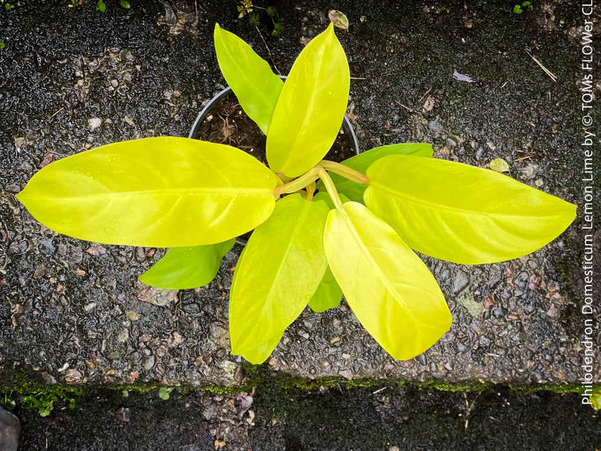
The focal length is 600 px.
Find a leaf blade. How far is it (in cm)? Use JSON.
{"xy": [152, 193], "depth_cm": 37.0}
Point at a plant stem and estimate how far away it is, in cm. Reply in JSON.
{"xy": [344, 171], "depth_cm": 43.6}
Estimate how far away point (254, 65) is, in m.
0.46
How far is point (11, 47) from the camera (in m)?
0.65
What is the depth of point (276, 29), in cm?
64.8
